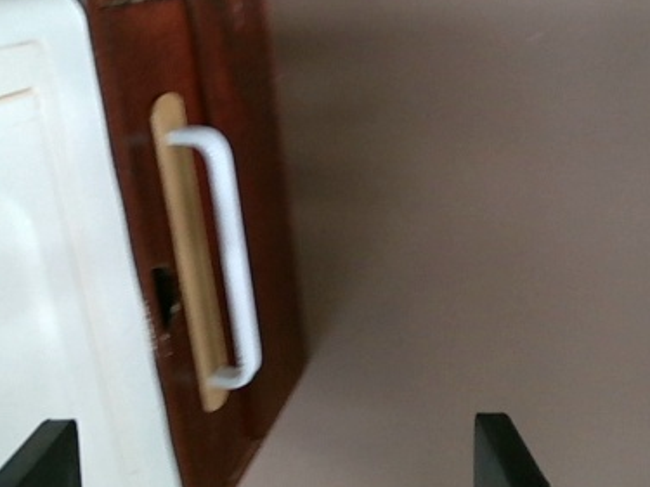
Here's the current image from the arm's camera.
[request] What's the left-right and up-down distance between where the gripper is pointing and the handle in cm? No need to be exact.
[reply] Adjust 5 centimeters to the left and 4 centimeters up.
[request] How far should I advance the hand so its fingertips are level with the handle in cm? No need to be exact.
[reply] 22 centimeters more.
